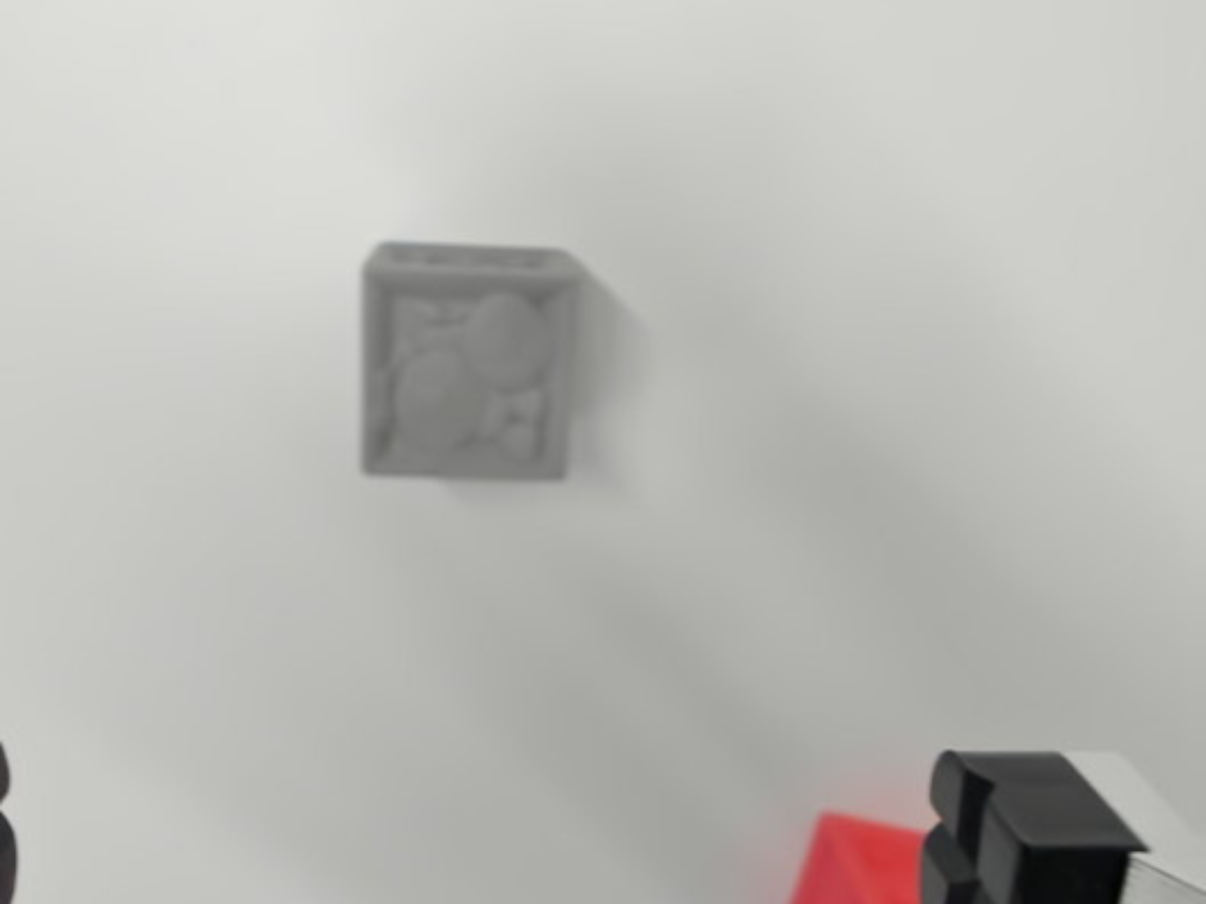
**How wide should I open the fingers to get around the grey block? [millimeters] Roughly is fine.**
52 mm

